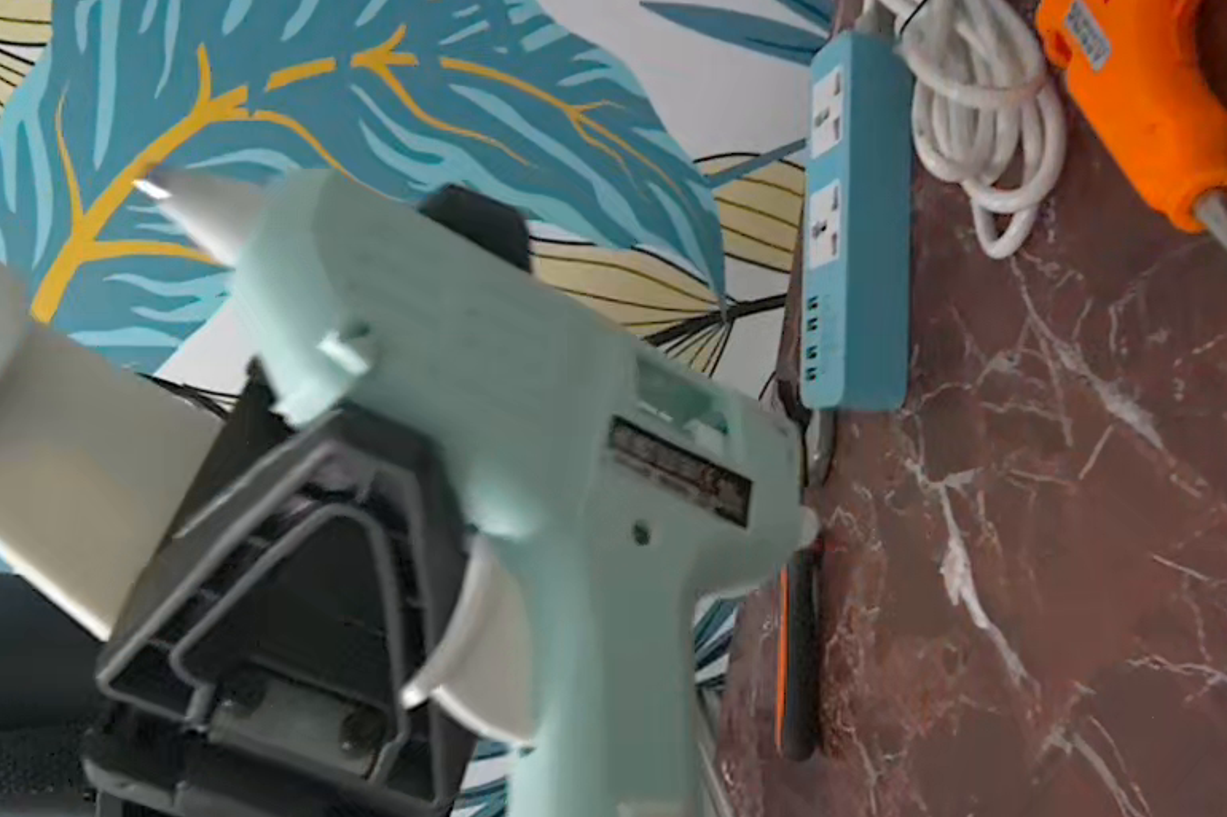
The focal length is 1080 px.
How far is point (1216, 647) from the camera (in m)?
0.300
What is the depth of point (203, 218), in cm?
15.6
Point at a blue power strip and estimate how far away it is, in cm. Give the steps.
Position in the image: (859, 155)
Endpoints: (851, 408), (860, 34)
Apparent span = √((860 - 851)² + (408 - 34)²) = 374 px
Physical span ≈ 15.6 cm
Depth = focal length · physical span / apparent span = 1080 · 15.6 / 374 = 45.0 cm
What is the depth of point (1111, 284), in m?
0.349
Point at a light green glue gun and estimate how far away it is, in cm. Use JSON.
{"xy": [625, 480], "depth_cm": 17.0}
